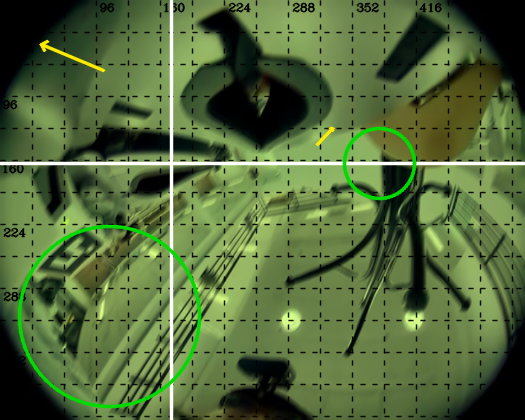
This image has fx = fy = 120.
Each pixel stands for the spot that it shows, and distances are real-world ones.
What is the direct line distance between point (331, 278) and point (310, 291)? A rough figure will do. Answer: 0.9 meters
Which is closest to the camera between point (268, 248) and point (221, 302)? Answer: point (221, 302)
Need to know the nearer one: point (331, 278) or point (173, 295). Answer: point (173, 295)
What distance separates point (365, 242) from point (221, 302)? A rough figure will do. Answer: 5.4 meters
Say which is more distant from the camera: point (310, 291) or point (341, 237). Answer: point (341, 237)
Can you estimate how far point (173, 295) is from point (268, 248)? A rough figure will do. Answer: 4.6 meters
